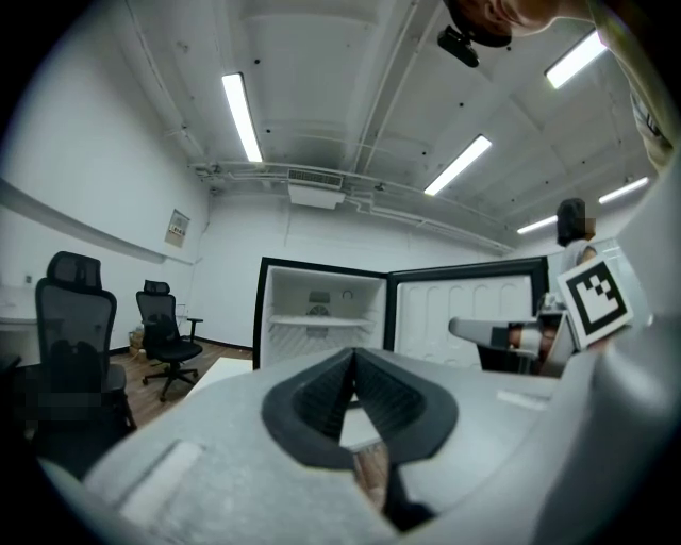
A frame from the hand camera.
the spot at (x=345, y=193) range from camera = 9.0 feet
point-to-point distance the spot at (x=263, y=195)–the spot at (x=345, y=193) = 5.7 feet
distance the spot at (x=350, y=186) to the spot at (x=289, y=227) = 4.6 feet
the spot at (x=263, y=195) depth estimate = 9.7 feet
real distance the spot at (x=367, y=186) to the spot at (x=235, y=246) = 9.2 feet
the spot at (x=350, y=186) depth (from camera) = 9.2 feet
